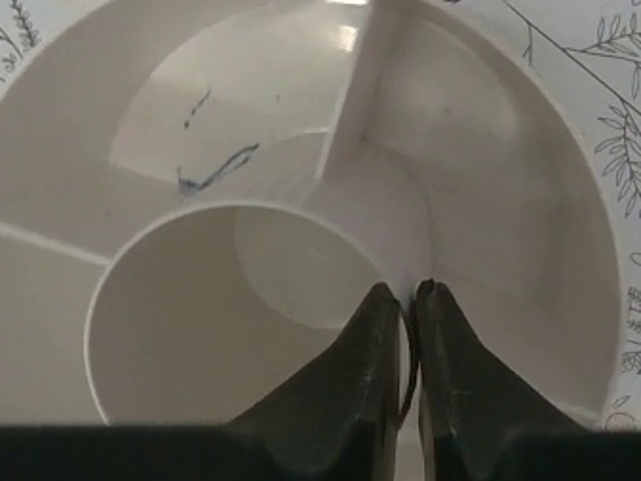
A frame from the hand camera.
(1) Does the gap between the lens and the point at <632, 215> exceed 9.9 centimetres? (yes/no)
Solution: yes
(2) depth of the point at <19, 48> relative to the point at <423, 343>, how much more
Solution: About 14.2 centimetres.
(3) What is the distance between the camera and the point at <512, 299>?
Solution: Depth: 23.3 centimetres.
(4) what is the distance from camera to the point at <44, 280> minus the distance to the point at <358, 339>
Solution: Around 8.0 centimetres, I think.
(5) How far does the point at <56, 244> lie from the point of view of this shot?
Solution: Approximately 18.4 centimetres.
